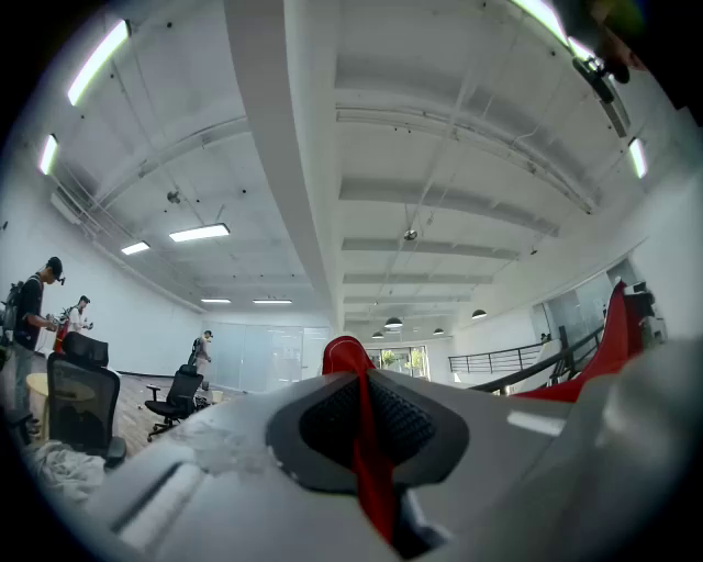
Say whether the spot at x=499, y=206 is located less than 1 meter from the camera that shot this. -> No.
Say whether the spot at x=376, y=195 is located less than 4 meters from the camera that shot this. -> Yes.
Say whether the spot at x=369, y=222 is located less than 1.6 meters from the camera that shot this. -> No.
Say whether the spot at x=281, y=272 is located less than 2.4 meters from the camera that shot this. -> No.
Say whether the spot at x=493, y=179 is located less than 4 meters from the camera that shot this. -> Yes.
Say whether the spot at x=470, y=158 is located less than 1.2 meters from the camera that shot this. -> No.
